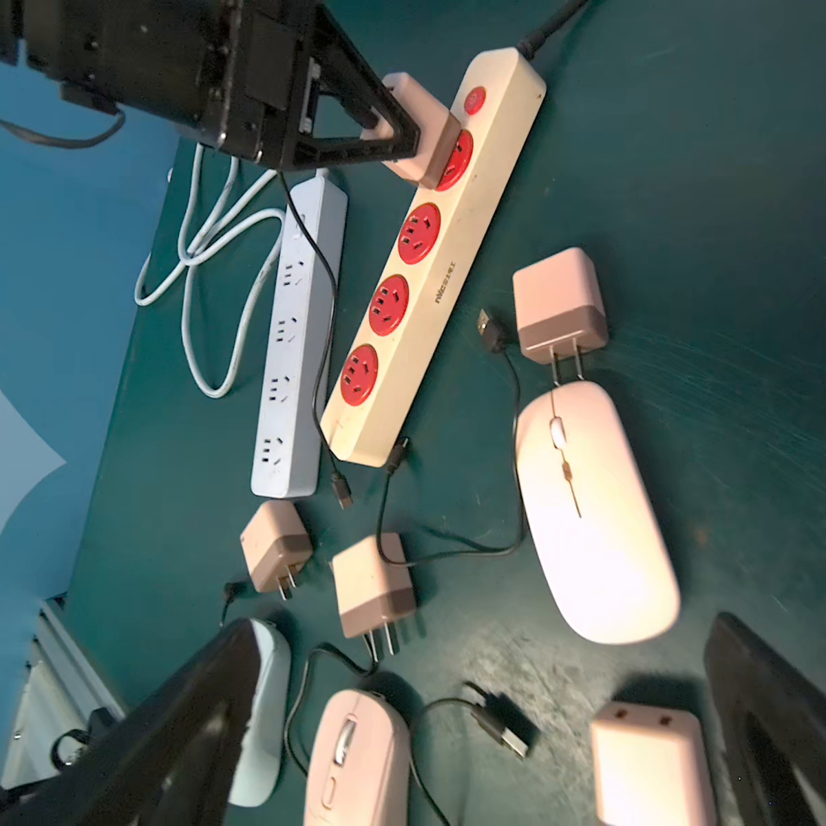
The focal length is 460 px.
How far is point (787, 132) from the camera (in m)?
0.21
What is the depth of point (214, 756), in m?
0.08
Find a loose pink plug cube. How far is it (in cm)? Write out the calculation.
Position in the image: (559, 303)
Opposite edges: (545, 258), (569, 357)
Span in pixels = sqrt((569 - 545)^2 + (357 - 258)^2) = 102 px
True span: about 4.9 cm
Depth = focal length * true span / span in pixels = 460 * 4.9 / 102 = 22.1 cm
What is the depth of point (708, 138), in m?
0.23
